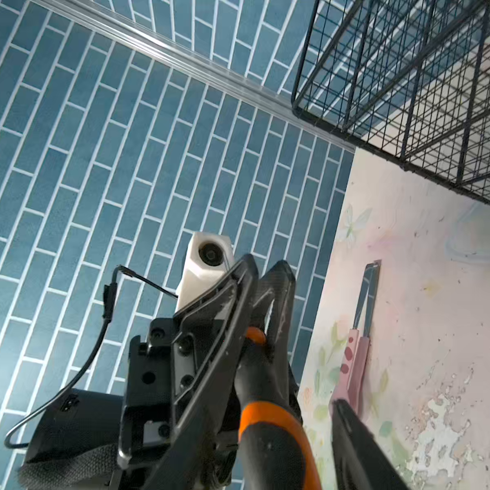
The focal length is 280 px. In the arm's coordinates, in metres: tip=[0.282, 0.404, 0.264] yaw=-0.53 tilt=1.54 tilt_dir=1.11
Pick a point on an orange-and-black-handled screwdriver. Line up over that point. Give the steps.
Orange-and-black-handled screwdriver: at (279, 465)
Spot straight below the gripper: (265, 414)
Error right in the picture ~ 0.011 m
Error up in the picture ~ -0.019 m
Picture right, in the arm's axes = (cos(yaw), sin(yaw)) = (cos(-0.53), sin(-0.53)) = (0.863, -0.506)
Picture up, in the arm's axes = (-sin(yaw), cos(yaw)) = (0.506, 0.863)
Move = error right * picture right + error up * picture up = 0.011 * (0.863, -0.506) + (-0.019) * (0.506, 0.863) = (0.000, -0.022) m
Target = tip + move = (0.282, 0.404) + (0.000, -0.022) = (0.282, 0.382) m
Distance to move = sqrt(0.000**2 + (-0.022)**2) = 0.022 m
Lined up already (within 0.02 m)? 0.022 >= 0.02, so no
